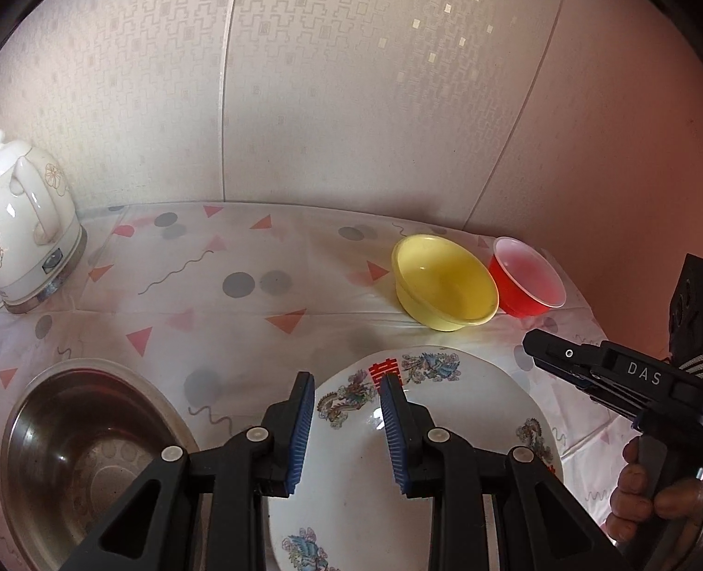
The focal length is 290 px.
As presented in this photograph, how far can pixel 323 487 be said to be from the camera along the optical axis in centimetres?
12.5

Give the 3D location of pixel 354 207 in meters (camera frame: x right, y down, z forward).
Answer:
(0.004, -0.110, 0.391)

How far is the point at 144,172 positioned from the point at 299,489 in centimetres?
37.1

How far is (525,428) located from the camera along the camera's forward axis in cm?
15.9

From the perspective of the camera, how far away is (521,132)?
33.1 centimetres

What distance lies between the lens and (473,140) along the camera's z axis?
33.8 centimetres

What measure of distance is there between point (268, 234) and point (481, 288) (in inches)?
9.29

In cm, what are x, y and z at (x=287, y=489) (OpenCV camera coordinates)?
(-1.7, 5.5, 6.1)

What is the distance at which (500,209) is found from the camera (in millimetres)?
446

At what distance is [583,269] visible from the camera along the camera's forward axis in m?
0.675

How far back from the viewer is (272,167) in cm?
31.9

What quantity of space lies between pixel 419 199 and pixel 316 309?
0.835 ft

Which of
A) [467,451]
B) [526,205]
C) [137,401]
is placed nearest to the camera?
[467,451]

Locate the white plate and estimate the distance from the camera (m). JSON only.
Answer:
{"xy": [355, 476], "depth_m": 0.144}

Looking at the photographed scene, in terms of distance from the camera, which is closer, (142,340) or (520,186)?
(142,340)

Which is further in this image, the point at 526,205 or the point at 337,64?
the point at 526,205

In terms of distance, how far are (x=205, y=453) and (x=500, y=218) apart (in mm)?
537

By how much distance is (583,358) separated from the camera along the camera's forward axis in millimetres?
120
